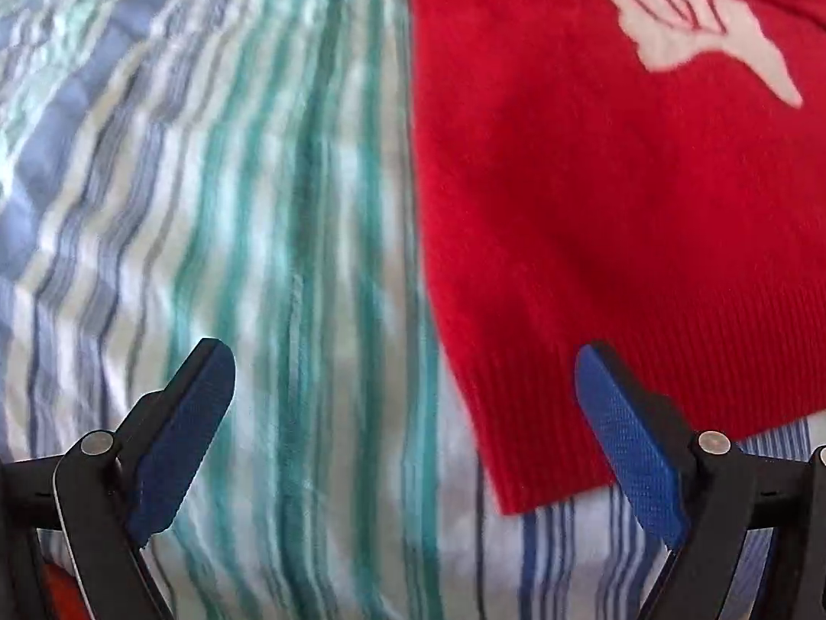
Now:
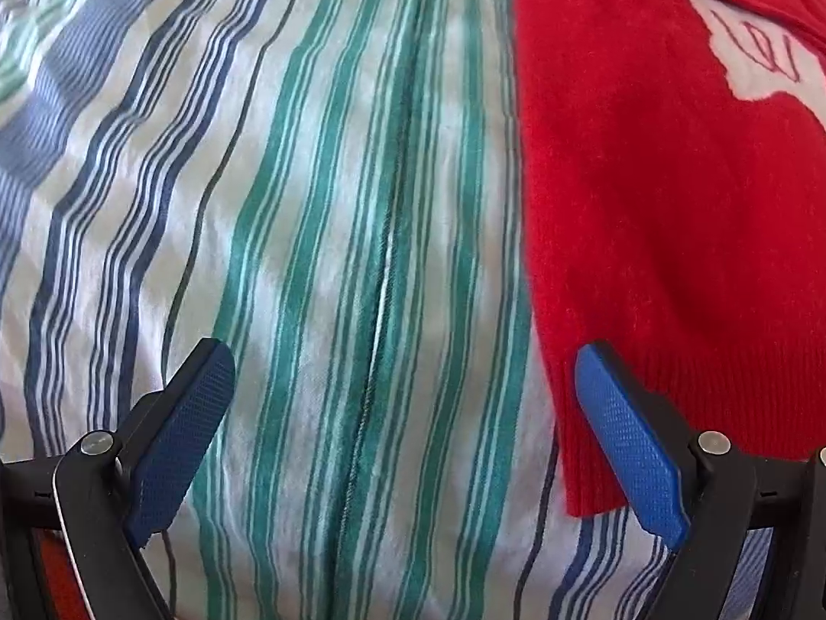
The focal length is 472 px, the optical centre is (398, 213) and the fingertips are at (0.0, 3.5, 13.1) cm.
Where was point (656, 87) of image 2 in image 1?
[551, 79]
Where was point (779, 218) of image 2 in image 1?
[703, 177]
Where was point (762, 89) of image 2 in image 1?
[680, 52]
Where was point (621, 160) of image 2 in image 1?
[511, 161]
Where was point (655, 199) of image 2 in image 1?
[548, 190]
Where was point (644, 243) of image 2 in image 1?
[537, 236]
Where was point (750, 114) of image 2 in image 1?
[666, 81]
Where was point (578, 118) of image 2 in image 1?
[465, 130]
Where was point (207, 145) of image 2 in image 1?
[149, 223]
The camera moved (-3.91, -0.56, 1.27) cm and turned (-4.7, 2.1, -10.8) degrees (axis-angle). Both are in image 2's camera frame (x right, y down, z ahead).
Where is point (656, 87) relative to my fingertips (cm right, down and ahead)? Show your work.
In image 1: (551, 79)
Lens distortion: too large to triangulate
Depth ≈ 17.4 cm
Right of the camera ≈ 11.0 cm
Down from the camera ≈ -5.3 cm
From the fingertips = (right, down, depth) - fingertips = (11.0, -5.3, 17.4) - (0.0, 3.5, 13.1) = (11.0, -8.8, 4.3) cm
Is that point where the fingertips would close? no
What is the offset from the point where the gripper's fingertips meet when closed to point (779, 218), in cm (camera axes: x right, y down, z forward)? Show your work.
In image 1: (703, 177)
Lens distortion: too large to triangulate
Depth ≈ 14.5 cm
Right of the camera ≈ 15.4 cm
Down from the camera ≈ 0.2 cm
From the fingertips = (right, down, depth) - fingertips = (15.4, 0.2, 14.5) - (0.0, 3.5, 13.1) = (15.4, -3.3, 1.4) cm
Is that point where the fingertips would close? no
